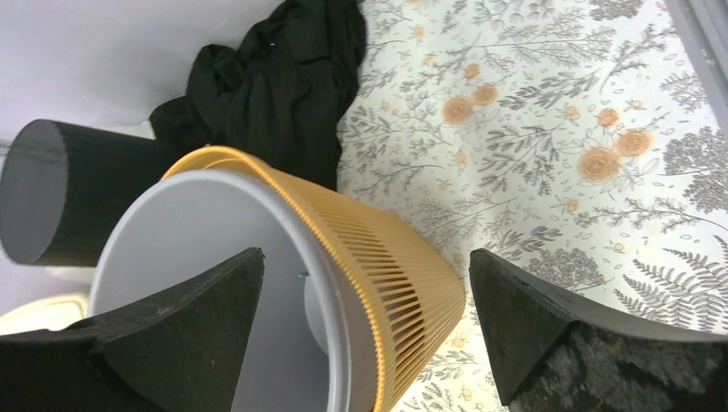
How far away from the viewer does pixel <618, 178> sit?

Approximately 406 mm.

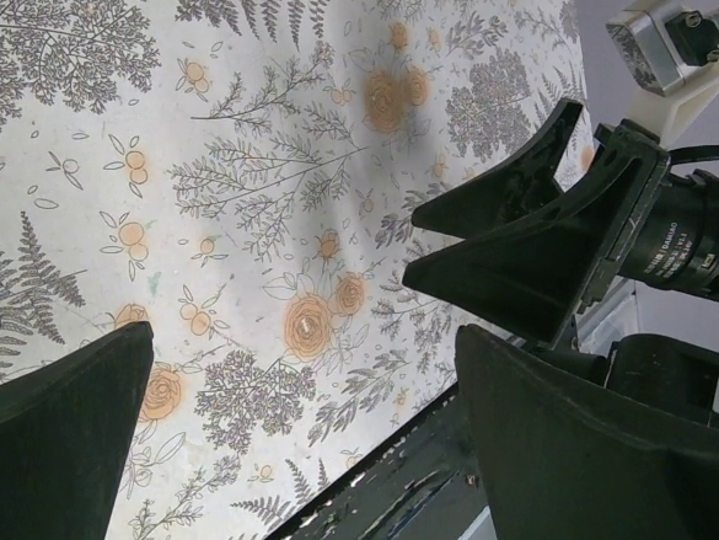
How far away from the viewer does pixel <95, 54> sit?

Approximately 238 mm.

